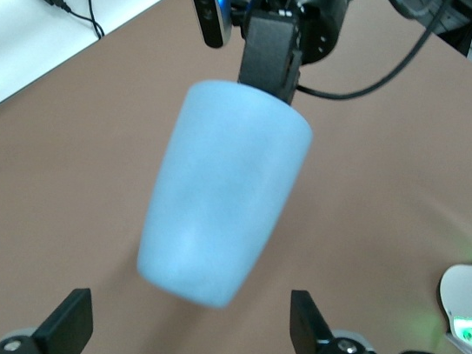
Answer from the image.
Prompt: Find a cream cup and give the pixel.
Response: Not in the image.

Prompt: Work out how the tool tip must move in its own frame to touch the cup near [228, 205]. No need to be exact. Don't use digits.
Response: Two centimetres right, five centimetres up, three centimetres forward.

